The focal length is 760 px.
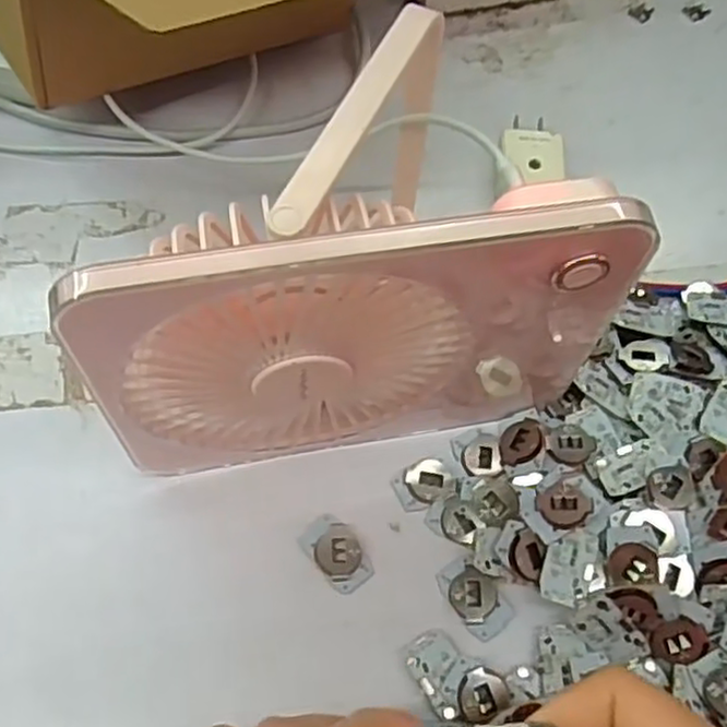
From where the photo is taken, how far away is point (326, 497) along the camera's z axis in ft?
1.014

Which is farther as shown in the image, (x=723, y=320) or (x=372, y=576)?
(x=723, y=320)

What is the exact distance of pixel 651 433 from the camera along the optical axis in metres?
0.318

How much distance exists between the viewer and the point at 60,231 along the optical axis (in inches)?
14.42

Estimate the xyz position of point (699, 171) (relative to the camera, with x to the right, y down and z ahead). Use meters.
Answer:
(0.178, -0.102, 0.404)

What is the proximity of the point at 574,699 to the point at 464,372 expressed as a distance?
5.93 inches

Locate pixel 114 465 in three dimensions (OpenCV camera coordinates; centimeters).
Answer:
(-10.2, 4.2, 31.2)

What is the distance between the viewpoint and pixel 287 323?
254mm

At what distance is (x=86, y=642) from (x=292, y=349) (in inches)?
5.39

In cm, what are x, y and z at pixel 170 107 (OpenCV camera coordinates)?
(-10.2, -13.5, 40.2)

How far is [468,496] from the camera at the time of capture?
30.6cm

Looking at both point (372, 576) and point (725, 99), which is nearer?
point (372, 576)

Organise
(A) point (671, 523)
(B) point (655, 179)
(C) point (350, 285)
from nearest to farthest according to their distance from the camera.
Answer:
(C) point (350, 285), (A) point (671, 523), (B) point (655, 179)

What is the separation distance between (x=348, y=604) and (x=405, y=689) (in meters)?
0.037

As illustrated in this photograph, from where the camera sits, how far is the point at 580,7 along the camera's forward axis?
0.459 metres

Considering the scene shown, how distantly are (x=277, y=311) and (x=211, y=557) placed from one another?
4.38 inches

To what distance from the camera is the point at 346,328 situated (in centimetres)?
25.9

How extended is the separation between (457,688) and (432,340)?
0.410 ft

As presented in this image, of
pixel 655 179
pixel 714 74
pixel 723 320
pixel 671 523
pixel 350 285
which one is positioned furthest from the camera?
pixel 714 74

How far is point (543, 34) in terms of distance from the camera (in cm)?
44.8

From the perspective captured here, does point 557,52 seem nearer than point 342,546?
No

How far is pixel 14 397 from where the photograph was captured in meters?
0.325

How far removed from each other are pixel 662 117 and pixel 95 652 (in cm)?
38.5
